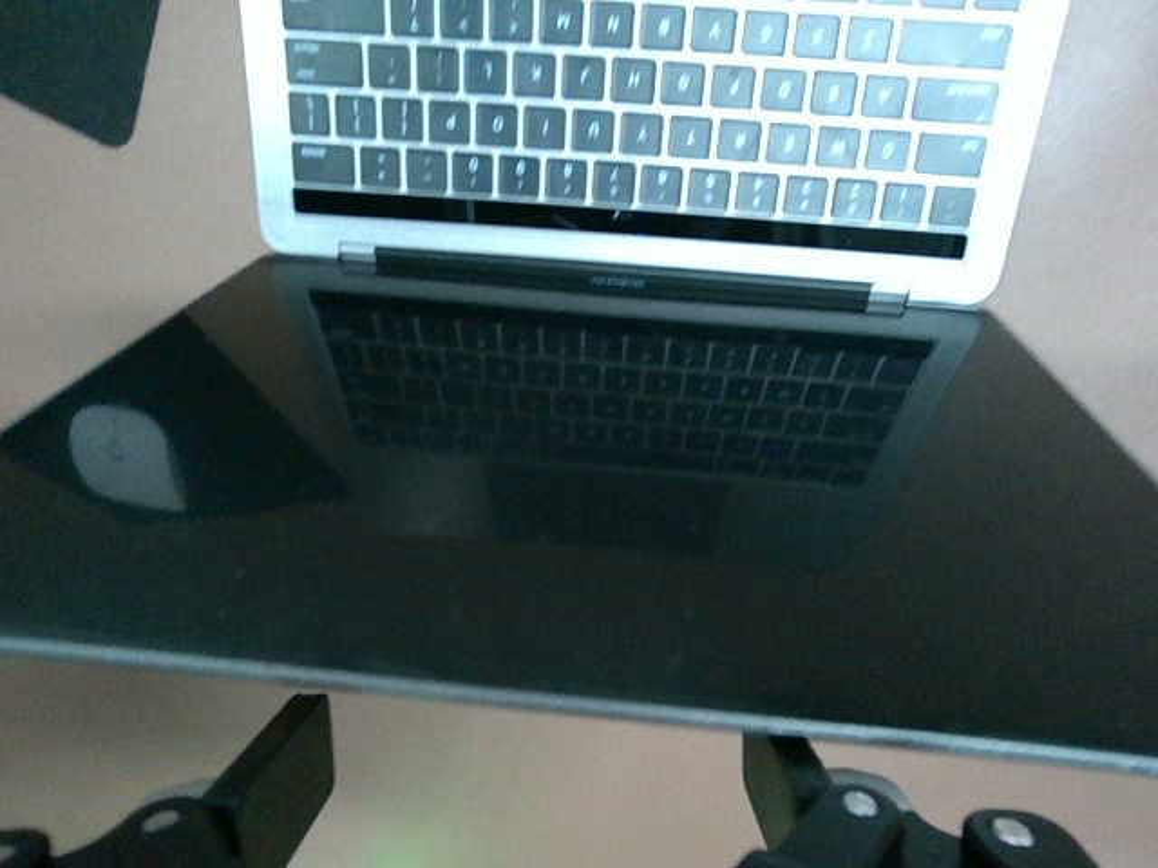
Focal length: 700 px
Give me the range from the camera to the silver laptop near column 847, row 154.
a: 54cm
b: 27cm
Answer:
b: 27cm
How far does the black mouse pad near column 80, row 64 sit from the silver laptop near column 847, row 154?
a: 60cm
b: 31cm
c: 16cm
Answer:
b: 31cm
